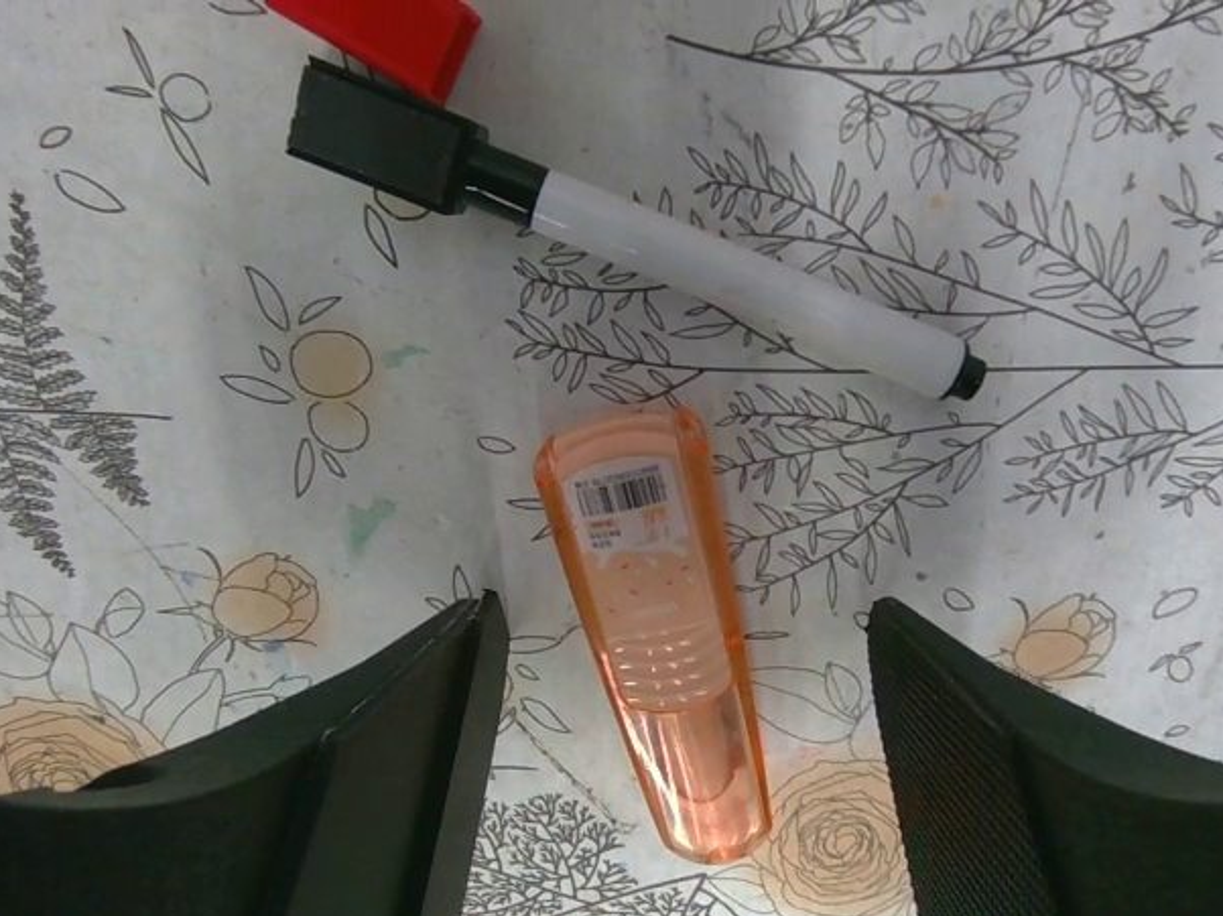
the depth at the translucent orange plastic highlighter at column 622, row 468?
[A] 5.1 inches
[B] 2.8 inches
A

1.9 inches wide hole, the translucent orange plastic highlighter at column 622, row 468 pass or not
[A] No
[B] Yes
B

